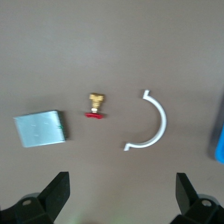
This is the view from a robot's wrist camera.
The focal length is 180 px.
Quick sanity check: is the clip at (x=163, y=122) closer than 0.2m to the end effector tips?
No
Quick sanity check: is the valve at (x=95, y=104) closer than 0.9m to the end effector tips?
Yes
